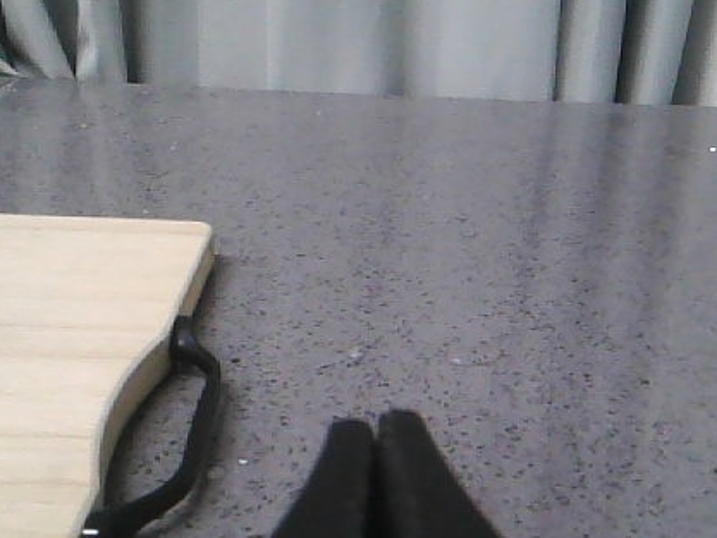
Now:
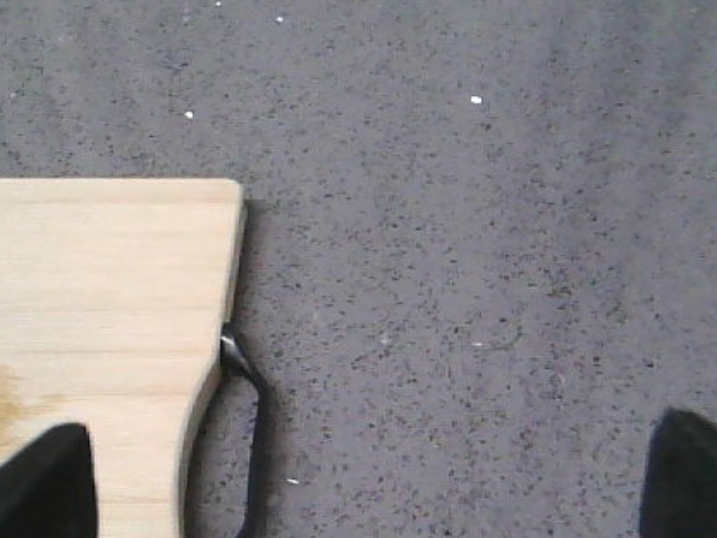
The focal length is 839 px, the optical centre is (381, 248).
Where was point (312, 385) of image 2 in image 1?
[270, 384]
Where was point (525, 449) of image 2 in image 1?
[512, 441]
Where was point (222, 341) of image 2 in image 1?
[175, 329]
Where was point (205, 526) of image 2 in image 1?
[129, 493]
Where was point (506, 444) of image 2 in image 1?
[490, 436]
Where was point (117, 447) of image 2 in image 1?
[39, 394]
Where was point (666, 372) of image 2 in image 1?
[664, 387]
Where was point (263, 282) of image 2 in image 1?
[225, 310]
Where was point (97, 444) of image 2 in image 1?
[16, 391]
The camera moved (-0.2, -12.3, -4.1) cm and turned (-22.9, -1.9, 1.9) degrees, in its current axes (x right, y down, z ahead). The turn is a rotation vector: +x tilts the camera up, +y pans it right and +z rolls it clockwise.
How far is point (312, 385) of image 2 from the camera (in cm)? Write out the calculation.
In image 1: (270, 384)
Lens distortion: small
Without the rotation = (270, 384) rotated by (22.9, 1.9, -1.9) degrees = (296, 47)
Shift in y = 47 - 385 = -338 px
Pixels from centre = 47 - 248 = -201 px
Depth = (focal length * move down - pixels from centre * move ahead) / shift = (839 * (-12.3) - (-201) * (-4.1)) / (-338) = (-10319.7 - 824.1) / (-338) = -11143.8 / (-338) = 33.0 cm
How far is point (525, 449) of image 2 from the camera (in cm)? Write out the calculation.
In image 1: (512, 441)
Lens distortion: small
Without the rotation = (512, 441) rotated by (22.9, 1.9, -1.9) degrees = (540, 96)
Shift in y = 96 - 449 = -353 px
Pixels from centre = 96 - 248 = -152 px
Depth = (focal length * move down - pixels from centre * move ahead) / shift = (839 * (-12.3) - (-152) * (-4.1)) / (-353) = (-10319.7 - 623.2) / (-353) = -10942.9 / (-353) = 31.0 cm
